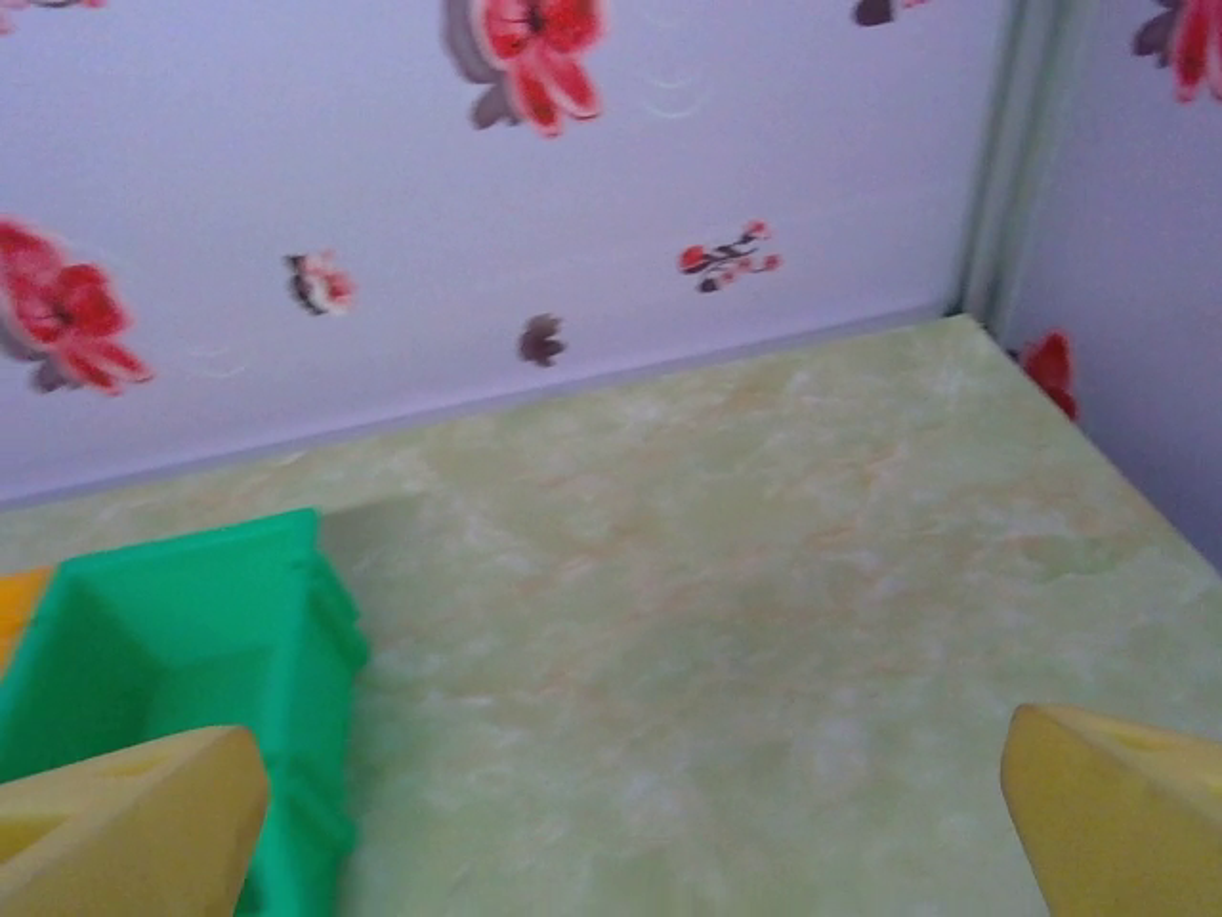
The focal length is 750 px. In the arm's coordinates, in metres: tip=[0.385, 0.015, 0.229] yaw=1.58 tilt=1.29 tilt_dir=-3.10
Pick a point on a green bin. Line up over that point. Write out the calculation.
Green bin: at (172, 650)
Spot straight below the gripper: below the picture
Error right in the picture ≈ -0.252 m
Error up in the picture ≈ 0.172 m
Picture right, in the arm's axes = (cos(yaw), sin(yaw)) = (cos(1.58), sin(1.58)) = (-0.009, 1.000)
Picture up, in the arm's axes = (-sin(yaw), cos(yaw)) = (-1.000, -0.009)
Move = error right * picture right + error up * picture up = -0.252 * (-0.009, 1.000) + 0.172 * (-1.000, -0.009) = (-0.170, -0.254) m
Target = tip + move = (0.385, 0.015) + (-0.170, -0.254) = (0.215, -0.239) m
Length of the move = sqrt((-0.170)^2 + (-0.254)^2) = 0.306 m
Lined up to begin with (within 0.02 m)? 0.306 >= 0.02, so no
